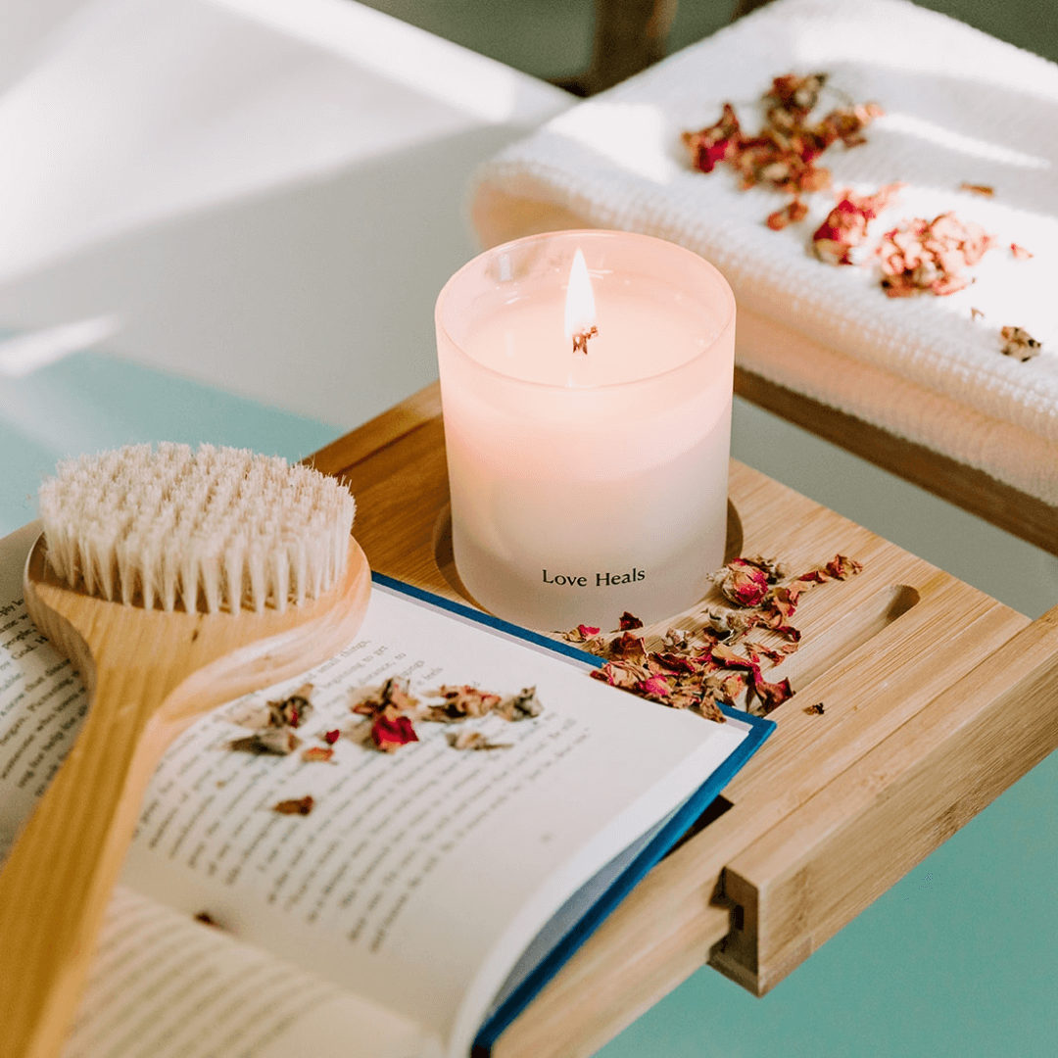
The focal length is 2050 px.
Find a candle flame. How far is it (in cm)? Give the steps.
Pixel: (579, 302)
Edges: (579, 250), (585, 352)
Span in the image = √((585 − 579)² + (352 − 250)²) = 102 px
Real span ≈ 2.9 cm
Depth = focal length × real span / span in the image = 2050 × 2.9 / 102 = 58.3 cm
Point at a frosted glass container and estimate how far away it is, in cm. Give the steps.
Pixel: (585, 427)
Edges: (585, 621), (592, 230)
Span in the image = √((592 − 585)² + (621 − 230)²) = 391 px
Real span ≈ 11.3 cm
Depth = focal length × real span / span in the image = 2050 × 11.3 / 391 = 59.2 cm
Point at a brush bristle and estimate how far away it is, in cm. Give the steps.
Pixel: (195, 528)
Edges: (40, 515), (347, 537)
Span in the image = √((347 − 40)² + (537 − 515)²) = 308 px
Real span ≈ 8.2 cm
Depth = focal length × real span / span in the image = 2050 × 8.2 / 308 = 54.6 cm
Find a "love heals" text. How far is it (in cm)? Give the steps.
Pixel: (598, 579)
Edges: (544, 580), (646, 577)
Span in the image = √((646 − 544)² + (580 − 577)²) = 102 px
Real span ≈ 3.0 cm
Depth = focal length × real span / span in the image = 2050 × 3.0 / 102 = 60.3 cm
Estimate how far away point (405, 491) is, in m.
0.671
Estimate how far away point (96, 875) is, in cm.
48.4
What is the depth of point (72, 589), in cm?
55.4
